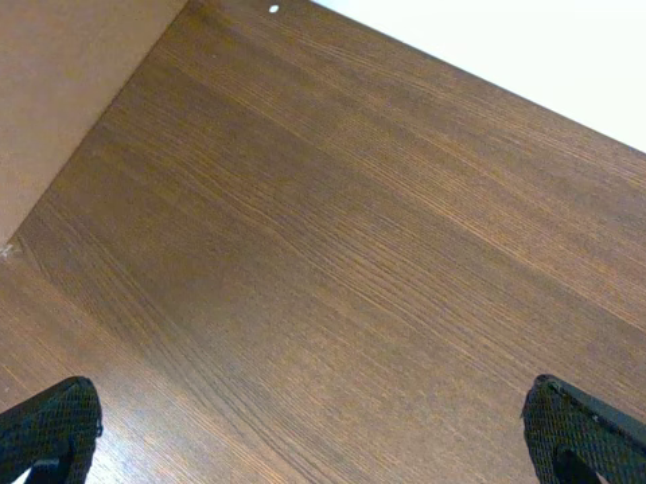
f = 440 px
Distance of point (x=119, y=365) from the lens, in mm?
About 437 millimetres
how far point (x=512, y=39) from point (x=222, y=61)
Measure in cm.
About 30.9 centimetres
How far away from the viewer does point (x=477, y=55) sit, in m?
About 0.434 metres
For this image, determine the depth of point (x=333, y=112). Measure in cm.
About 46.8 centimetres
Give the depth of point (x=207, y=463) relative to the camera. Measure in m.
About 0.401 metres
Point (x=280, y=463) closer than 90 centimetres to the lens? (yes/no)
Yes
